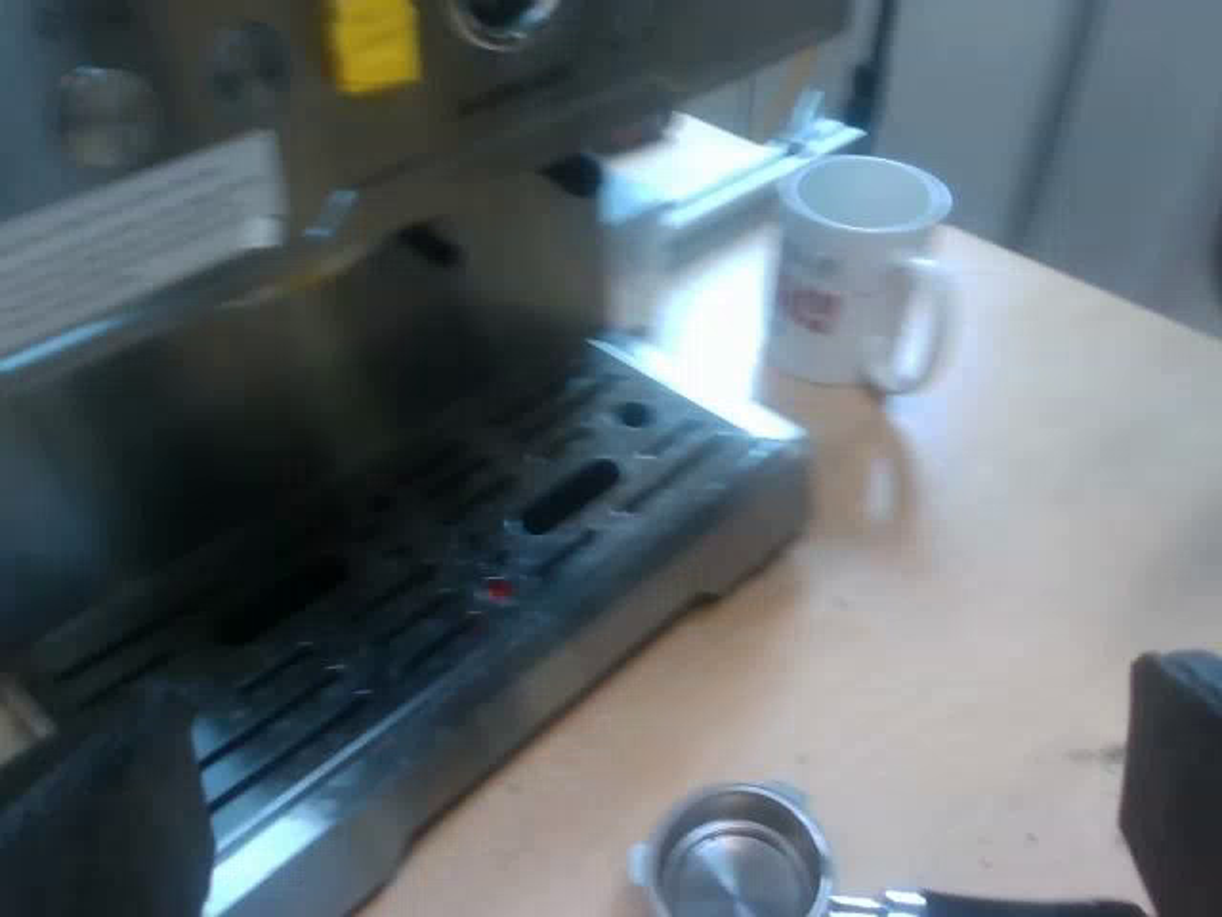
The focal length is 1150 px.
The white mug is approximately 8.6 centimeters in width.
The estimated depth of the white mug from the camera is 59.5 centimeters.
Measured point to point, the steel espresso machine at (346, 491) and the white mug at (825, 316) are 26.7 centimeters apart.
